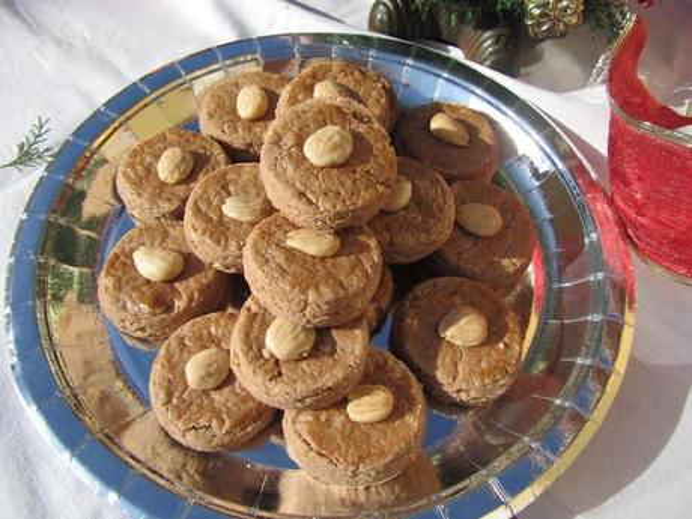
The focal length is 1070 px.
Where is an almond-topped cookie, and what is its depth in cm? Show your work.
Position in the image: (361, 427)
Endpoints: (301, 467), (421, 390)
Span in pixels = √((421 − 301)² + (467 − 390)²) = 143 px
True span ≈ 5.5 cm
Distance from the camera = focal length × true span / span in pixels = 1070 × 5.5 / 143 = 41.2 cm
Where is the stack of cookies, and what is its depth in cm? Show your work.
Position in the image: (318, 268)
Endpoints: (110, 256), (516, 280)
Span in pixels = √((516 − 110)² + (280 − 256)²) = 407 px
True span ≈ 16.7 cm
Distance from the camera = focal length × true span / span in pixels = 1070 × 16.7 / 407 = 43.9 cm
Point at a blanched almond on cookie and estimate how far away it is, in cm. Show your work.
Position in the image: (313, 242)
Endpoints: (286, 238), (340, 245)
Span in pixels = √((340 − 286)² + (245 − 238)²) = 54 px
True span ≈ 2.1 cm
Distance from the camera = focal length × true span / span in pixels = 1070 × 2.1 / 54 = 41.6 cm
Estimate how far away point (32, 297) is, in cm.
46.5
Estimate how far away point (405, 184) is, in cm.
45.1
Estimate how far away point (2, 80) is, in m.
0.566
